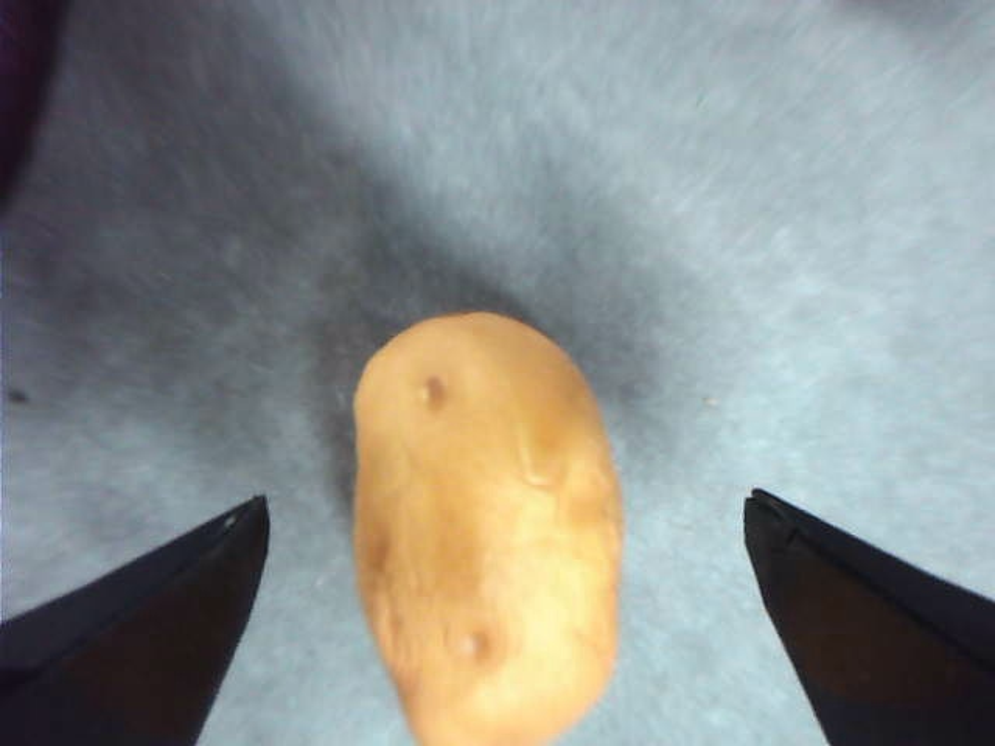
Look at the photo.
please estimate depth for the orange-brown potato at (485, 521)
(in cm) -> 13
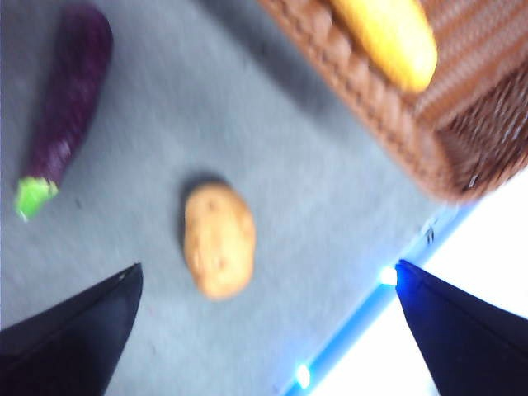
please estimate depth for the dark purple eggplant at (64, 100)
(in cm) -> 28
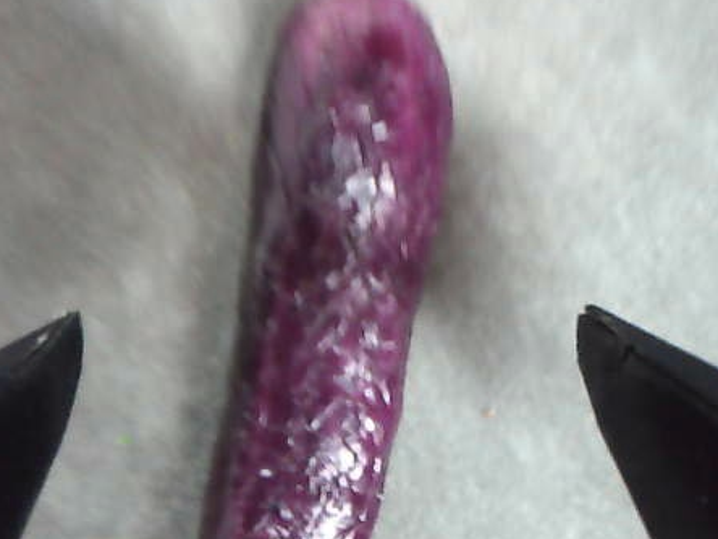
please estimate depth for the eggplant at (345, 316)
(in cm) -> 14
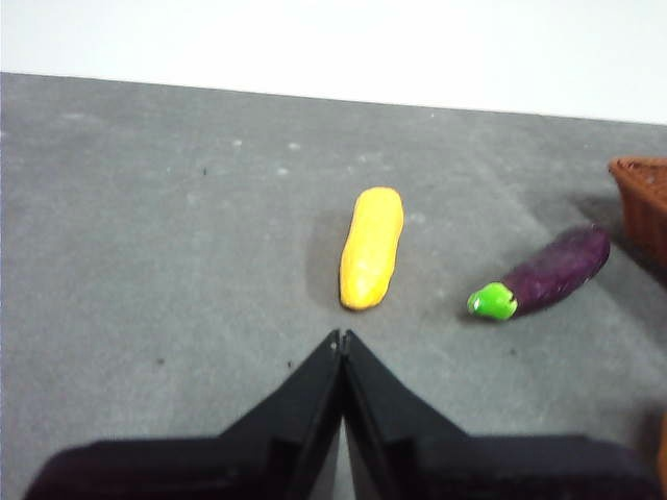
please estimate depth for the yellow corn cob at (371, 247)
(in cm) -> 33
